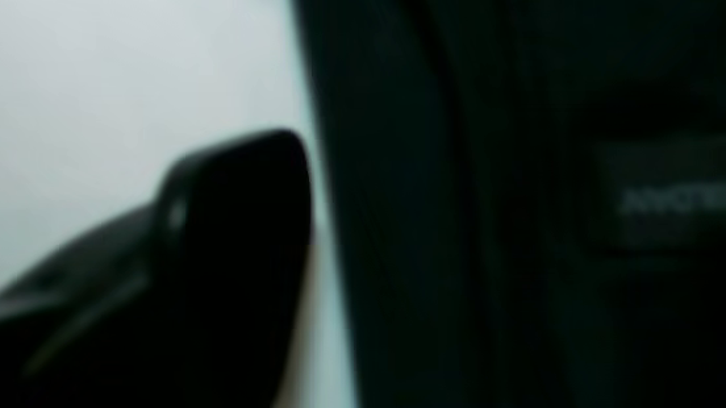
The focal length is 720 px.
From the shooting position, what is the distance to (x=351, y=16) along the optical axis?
10.9 centimetres

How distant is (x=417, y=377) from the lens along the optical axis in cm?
10.5

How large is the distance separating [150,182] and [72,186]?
1.0 centimetres

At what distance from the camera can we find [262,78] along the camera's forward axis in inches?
4.48

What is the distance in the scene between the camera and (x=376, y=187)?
107mm

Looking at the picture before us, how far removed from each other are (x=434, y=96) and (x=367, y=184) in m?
0.017

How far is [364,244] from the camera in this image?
0.108 meters

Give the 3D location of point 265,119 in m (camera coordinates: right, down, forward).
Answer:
(-0.013, -0.012, 0.112)

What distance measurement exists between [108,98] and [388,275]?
0.050m

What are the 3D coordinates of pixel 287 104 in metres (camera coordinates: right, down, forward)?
(-0.010, -0.014, 0.110)

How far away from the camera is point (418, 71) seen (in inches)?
4.28

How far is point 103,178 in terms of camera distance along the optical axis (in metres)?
0.119

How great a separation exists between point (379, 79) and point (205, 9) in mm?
33

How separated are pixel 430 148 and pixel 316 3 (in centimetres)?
2.7

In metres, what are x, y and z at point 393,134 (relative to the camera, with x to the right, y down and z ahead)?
(0.005, -0.010, 0.108)

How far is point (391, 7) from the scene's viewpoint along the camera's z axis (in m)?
0.109

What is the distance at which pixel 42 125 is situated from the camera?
0.118 metres
